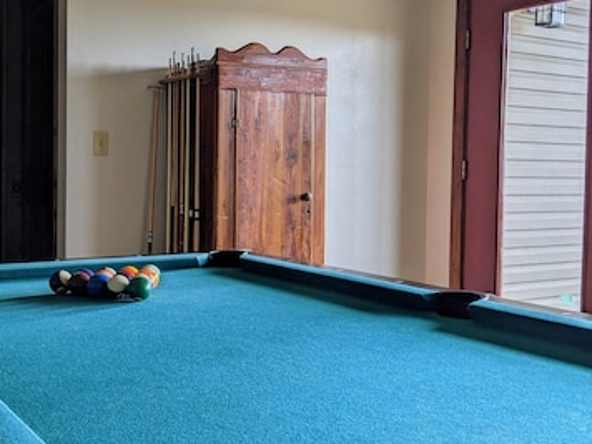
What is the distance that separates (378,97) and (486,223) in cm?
92

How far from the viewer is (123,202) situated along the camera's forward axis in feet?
12.7

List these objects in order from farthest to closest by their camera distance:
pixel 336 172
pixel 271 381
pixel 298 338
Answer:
pixel 336 172, pixel 298 338, pixel 271 381

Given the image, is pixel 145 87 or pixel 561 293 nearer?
pixel 145 87

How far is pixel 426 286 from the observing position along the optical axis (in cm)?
203

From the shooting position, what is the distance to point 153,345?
1.57m

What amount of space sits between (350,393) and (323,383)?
2.5 inches

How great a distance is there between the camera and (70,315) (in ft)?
6.12

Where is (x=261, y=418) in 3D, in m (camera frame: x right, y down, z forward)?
(-0.05, 0.27, 1.12)

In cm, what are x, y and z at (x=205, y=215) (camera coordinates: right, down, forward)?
(-41, -3, 369)

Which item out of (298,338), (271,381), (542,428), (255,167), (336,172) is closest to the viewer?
(542,428)

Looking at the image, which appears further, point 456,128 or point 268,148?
point 456,128

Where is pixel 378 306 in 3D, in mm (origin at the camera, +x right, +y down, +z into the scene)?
(201, 207, 2007)

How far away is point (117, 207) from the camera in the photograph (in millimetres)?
3858

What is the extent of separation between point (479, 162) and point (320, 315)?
2.86m

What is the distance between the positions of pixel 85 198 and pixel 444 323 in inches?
93.9

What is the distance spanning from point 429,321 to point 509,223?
285 centimetres

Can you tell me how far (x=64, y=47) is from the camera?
12.2 ft

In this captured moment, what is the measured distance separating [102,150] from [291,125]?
35.2 inches

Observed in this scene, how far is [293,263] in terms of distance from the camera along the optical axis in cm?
244

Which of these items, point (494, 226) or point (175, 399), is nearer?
point (175, 399)

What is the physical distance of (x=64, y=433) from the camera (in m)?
1.04

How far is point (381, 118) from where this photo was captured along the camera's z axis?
15.2 feet
